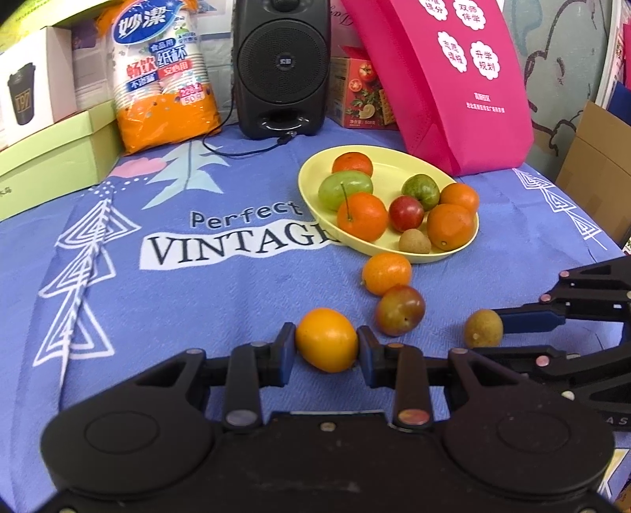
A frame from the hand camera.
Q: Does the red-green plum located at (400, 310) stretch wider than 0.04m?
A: no
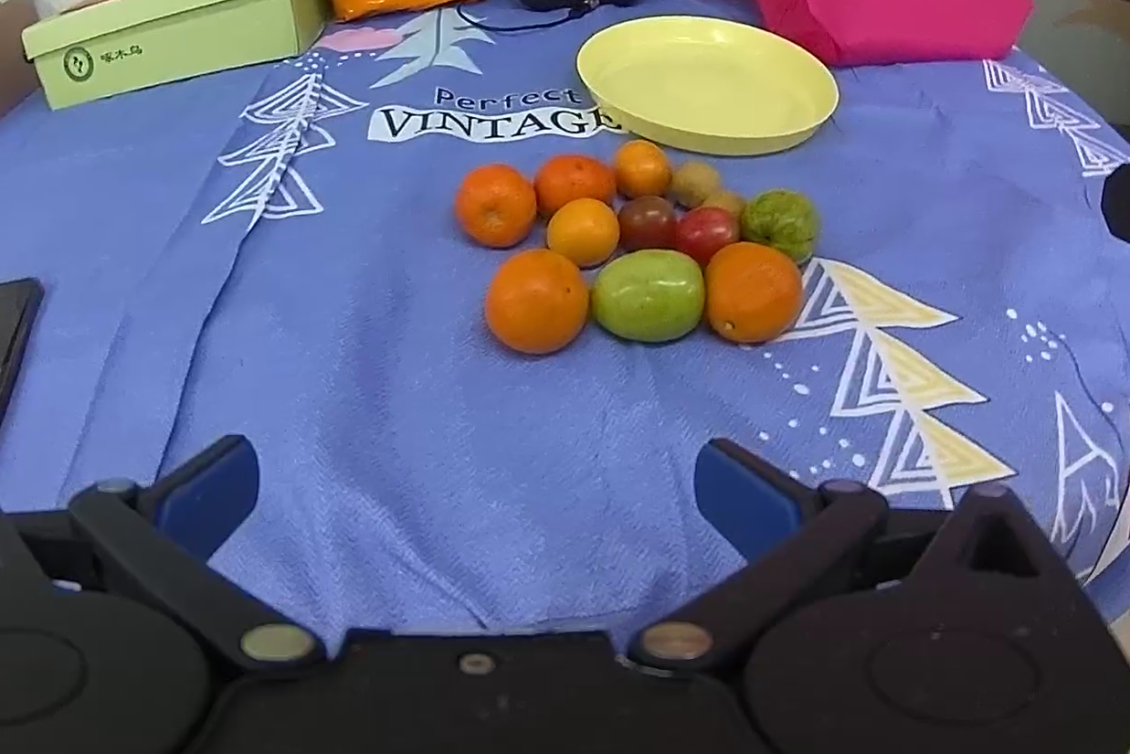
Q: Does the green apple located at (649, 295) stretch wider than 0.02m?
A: yes
